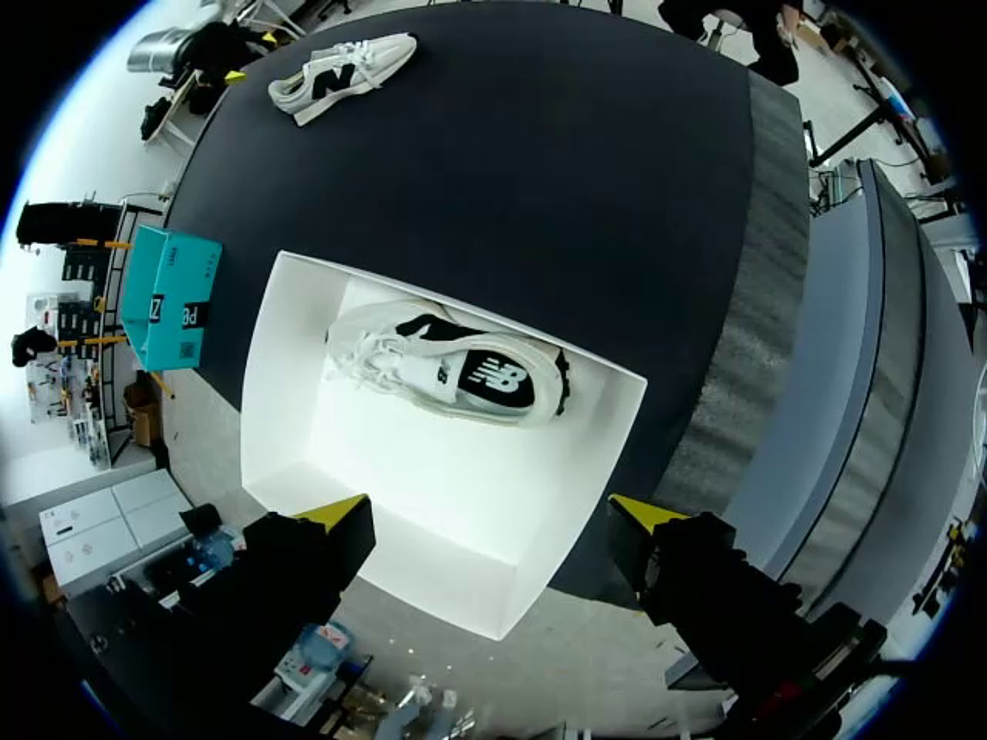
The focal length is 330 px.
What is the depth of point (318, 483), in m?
0.416
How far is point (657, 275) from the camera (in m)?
0.335
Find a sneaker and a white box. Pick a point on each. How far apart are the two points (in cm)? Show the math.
Sneaker: pixel (403, 347), depth ≈ 31.6 cm
White box: pixel (481, 504), depth ≈ 40.1 cm
Offset in the image plane ≈ 20.9 cm
Depth offset = 40.1 - 31.6 = 8.5 cm
Total distance = √(offset in the image plane² + depth offset²) = √(20.9² + 8.5²) = 22.6 cm
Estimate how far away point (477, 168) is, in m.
0.366
